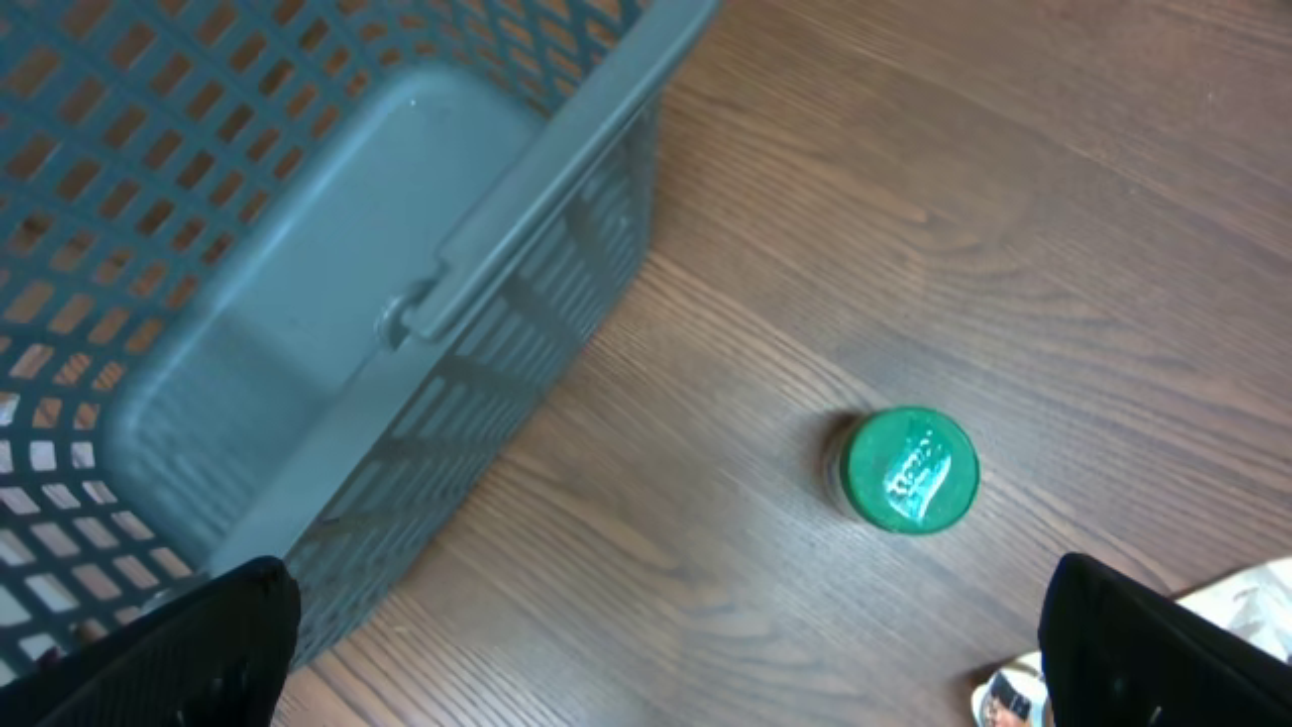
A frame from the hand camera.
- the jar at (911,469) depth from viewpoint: 336 mm
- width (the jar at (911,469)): 70 mm
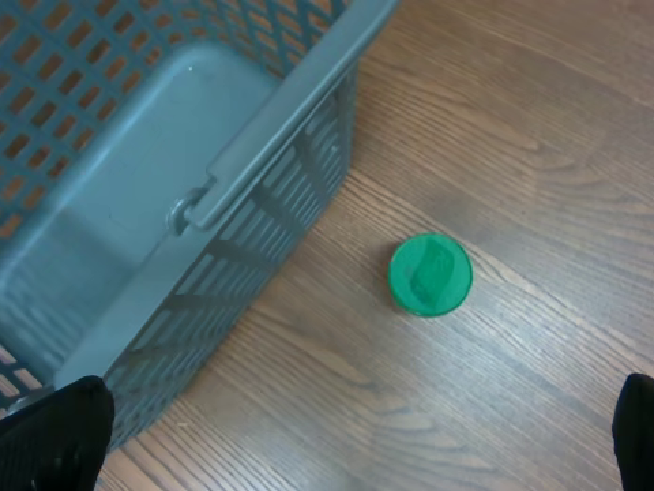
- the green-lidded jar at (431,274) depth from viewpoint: 347 mm
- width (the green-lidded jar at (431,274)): 67 mm
